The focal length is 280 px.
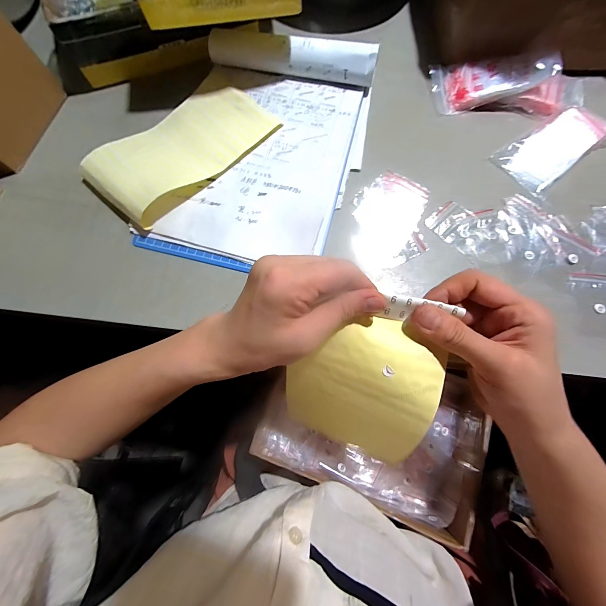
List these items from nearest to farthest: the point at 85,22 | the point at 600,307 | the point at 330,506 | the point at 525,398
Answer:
the point at 525,398
the point at 330,506
the point at 600,307
the point at 85,22

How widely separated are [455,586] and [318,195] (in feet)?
1.400

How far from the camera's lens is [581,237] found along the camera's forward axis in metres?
0.301

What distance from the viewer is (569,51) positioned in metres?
0.340

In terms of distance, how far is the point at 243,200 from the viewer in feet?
1.052

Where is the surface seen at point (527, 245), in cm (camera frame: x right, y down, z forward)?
(24.8, -6.5, 30.2)

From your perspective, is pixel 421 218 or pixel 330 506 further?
pixel 421 218

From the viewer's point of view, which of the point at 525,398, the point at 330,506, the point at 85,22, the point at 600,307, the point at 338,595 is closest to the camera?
the point at 525,398

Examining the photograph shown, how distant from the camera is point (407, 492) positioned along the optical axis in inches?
13.80

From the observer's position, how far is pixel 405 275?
299mm

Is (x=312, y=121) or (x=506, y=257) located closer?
(x=506, y=257)

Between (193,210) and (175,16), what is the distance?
0.670ft

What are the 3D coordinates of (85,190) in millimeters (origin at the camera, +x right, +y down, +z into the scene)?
(-262, -137, 333)

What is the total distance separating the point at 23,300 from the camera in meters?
0.301

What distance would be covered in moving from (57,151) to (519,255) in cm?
56.3

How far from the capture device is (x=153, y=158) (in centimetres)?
32.1

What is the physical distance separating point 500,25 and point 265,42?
0.291 m

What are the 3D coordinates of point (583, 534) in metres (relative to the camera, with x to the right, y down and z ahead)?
(0.208, 0.171, 0.209)

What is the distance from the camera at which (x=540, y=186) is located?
0.320 m

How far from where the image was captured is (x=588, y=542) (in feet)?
0.686

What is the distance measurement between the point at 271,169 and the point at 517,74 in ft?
1.051

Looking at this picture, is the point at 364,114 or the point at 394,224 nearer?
the point at 394,224

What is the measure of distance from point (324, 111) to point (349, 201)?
0.426 feet
